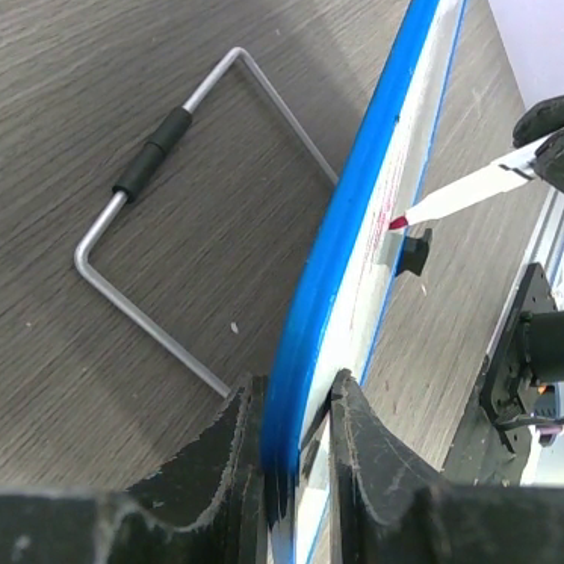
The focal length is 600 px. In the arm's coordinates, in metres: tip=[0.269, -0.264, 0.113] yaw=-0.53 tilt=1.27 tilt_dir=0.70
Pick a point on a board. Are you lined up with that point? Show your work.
Board: at (342, 294)
Going straight down, the gripper lands at: (90, 411)
Offset right in the image ~ -0.025 m, after correcting for the viewing angle (in raw pixels, the point is right of the landing spot)
Offset up in the image ~ 0.013 m
Image right, in the arm's axes = (cos(yaw), sin(yaw)) = (cos(-0.53), sin(-0.53)) = (0.863, -0.506)
Image up, in the arm's axes = (-sin(yaw), cos(yaw)) = (0.506, 0.863)
Move = offset right * image right + offset up * image up = -0.025 * (0.863, -0.506) + 0.013 * (0.506, 0.863) = (-0.015, 0.024) m
New position = tip + move = (0.269, -0.264) + (-0.015, 0.024) = (0.254, -0.240) m
Length of the move = sqrt((-0.015)**2 + 0.024**2) = 0.028 m
Lined up (within 0.02 m)? 0.028 >= 0.02, so no
